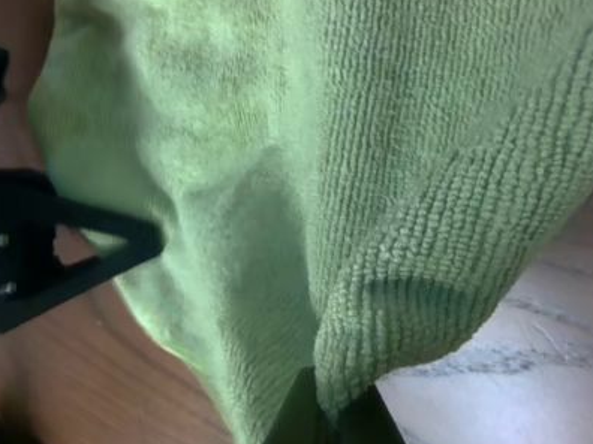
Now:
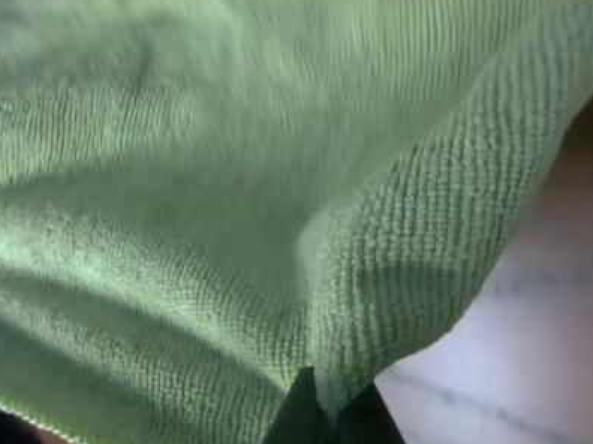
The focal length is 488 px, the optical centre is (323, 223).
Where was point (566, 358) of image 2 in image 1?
[571, 432]
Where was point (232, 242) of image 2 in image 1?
[249, 308]
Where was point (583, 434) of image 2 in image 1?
out of view
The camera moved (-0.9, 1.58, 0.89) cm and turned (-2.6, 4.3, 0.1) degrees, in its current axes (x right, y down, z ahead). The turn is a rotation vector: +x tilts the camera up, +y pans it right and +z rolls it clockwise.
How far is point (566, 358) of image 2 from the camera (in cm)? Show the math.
Match in image 1: (571, 432)
Lens distortion: small
With the camera's turn undone = (571, 432) rotated by (2.6, -4.3, -0.1) degrees = (523, 399)
Disparity in x = 523 - 566 = -43 px
Pixels from centre = 523 - 323 = 200 px
Depth = (focal length × move right - pixels from centre × move ahead) / disparity = (488 × (-0.9) - 200 × 0.89) / (-43) = (-439.2 - 178) / (-43) = -617.2 / (-43) = 14.4 cm
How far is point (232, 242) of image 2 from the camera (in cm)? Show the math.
Match in image 1: (249, 308)
Lens distortion: small
With the camera's turn undone = (249, 308) rotated by (2.6, -4.3, -0.1) degrees = (212, 287)
Disparity in y = 287 - 242 = 45 px
Pixels from centre = 287 - 223 = 64 px
Depth = (focal length × move down - pixels from centre × move ahead) / disparity = (488 × 1.58 - 64 × 0.89) / 45 = (771.04 - 56.96) / 45 = 714.08 / 45 = 15.9 cm
